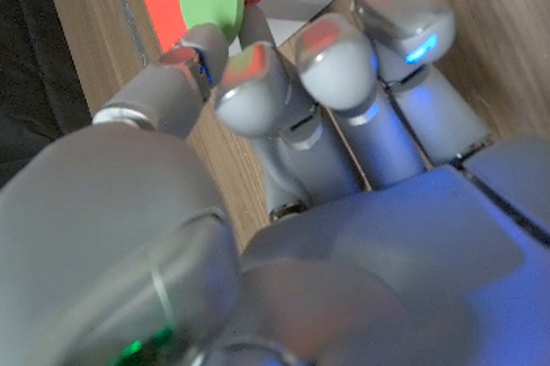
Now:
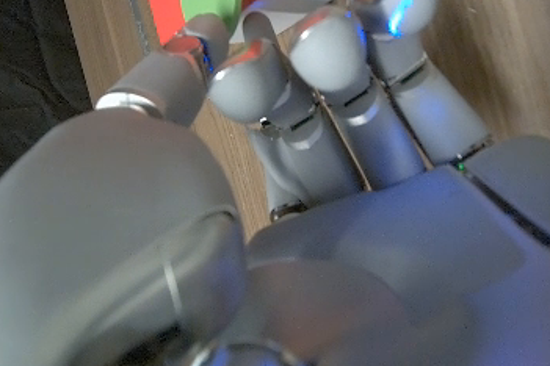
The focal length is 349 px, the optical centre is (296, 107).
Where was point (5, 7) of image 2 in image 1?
[11, 59]
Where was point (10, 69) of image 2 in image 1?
[18, 119]
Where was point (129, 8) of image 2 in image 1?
[131, 42]
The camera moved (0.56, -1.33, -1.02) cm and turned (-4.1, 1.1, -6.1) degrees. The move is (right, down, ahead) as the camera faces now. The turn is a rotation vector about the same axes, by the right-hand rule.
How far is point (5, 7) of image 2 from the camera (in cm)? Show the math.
Match in image 1: (11, 59)
Lens distortion: small, but non-square pixels can throw off triangulation
Depth by eye: about 55.5 cm
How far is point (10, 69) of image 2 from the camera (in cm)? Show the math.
Match in image 1: (18, 119)
Lens distortion: small
With the camera's turn undone = (18, 119) rotated by (4.1, -1.1, 6.1) degrees = (8, 64)
Parallax in y = 64 - 69 = -5 px, too small to triangulate
Depth by eye: about 54.6 cm
